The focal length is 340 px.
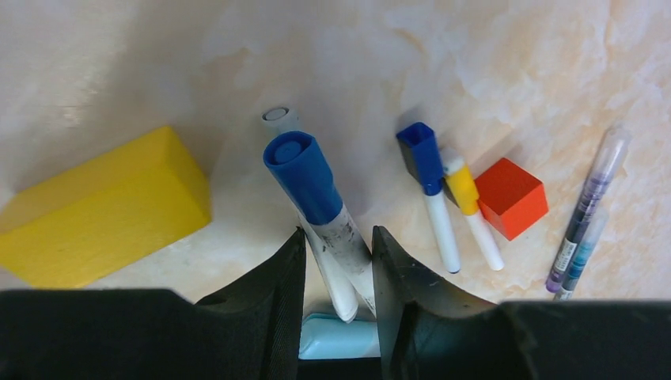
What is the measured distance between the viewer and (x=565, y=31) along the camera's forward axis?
0.472 ft

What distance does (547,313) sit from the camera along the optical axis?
0.110 ft

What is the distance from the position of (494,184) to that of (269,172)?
10.9 centimetres

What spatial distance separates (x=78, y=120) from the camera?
9.8 cm

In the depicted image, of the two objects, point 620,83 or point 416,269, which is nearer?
point 416,269

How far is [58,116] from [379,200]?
0.119 m

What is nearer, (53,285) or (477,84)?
(53,285)

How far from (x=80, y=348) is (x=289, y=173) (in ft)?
0.247

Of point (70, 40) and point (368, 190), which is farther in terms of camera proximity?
point (368, 190)

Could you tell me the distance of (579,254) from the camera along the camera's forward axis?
9.97 inches

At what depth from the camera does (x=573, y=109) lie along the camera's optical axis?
17.3 centimetres

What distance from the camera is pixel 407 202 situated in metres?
0.165

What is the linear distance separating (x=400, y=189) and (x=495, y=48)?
70 mm

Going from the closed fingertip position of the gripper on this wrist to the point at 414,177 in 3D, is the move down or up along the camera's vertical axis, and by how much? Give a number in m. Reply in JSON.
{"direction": "up", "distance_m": 0.025}

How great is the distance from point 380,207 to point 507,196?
60 mm

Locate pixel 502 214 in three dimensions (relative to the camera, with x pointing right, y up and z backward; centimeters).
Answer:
(7.4, -1.1, -15.7)

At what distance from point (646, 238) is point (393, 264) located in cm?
32.7

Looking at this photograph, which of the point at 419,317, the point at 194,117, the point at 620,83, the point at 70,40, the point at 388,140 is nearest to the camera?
the point at 419,317

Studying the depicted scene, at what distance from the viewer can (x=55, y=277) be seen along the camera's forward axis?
0.306ft

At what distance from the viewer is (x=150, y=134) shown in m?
0.105

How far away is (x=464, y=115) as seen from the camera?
5.87 inches

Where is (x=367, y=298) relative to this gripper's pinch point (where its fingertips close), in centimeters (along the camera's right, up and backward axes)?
(1.2, -3.1, -0.9)

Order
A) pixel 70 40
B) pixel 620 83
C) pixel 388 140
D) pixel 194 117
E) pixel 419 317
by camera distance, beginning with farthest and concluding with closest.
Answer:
1. pixel 620 83
2. pixel 388 140
3. pixel 194 117
4. pixel 70 40
5. pixel 419 317

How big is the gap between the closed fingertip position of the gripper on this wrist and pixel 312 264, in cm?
2.7

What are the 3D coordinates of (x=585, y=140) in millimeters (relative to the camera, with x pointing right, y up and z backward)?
(138, 28, -191)

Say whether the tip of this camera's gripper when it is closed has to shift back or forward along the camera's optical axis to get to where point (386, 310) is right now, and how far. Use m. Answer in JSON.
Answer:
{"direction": "back", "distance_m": 0.047}

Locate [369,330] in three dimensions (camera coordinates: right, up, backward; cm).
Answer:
(1.6, -7.8, -18.9)
